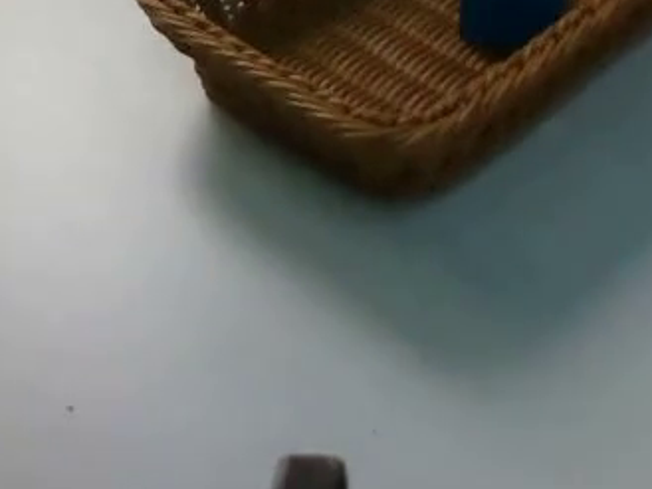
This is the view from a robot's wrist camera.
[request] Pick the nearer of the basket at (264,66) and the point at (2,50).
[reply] Looks like the basket at (264,66).
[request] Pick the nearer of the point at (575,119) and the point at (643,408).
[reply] Looks like the point at (643,408).
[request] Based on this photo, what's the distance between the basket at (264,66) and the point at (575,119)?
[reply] roughly 6.5 in
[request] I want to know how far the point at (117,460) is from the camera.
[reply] Roughly 18.4 in from the viewpoint.
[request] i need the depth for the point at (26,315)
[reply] Roughly 20.4 in from the viewpoint.
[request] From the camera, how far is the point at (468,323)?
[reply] 20.0 in from the camera.
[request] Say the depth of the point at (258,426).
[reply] Close to 18.7 in.
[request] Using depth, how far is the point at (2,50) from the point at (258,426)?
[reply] approx 11.3 in
